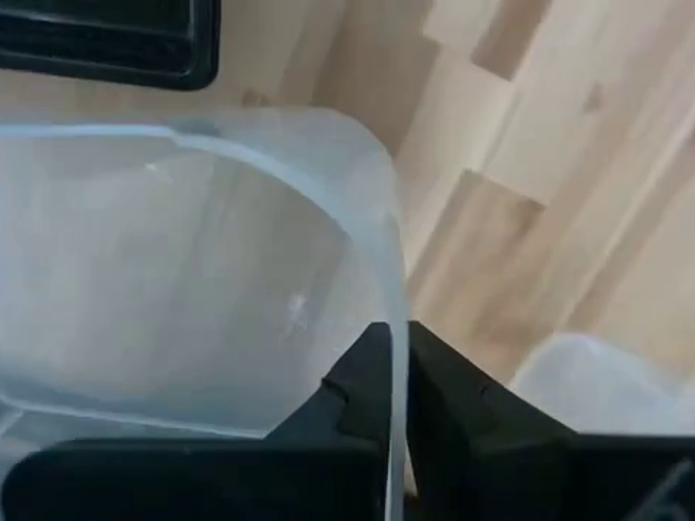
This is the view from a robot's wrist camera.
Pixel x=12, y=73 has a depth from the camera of 18.4 centimetres.
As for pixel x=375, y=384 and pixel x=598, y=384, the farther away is pixel x=598, y=384.
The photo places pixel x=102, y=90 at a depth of 18.8 centimetres.
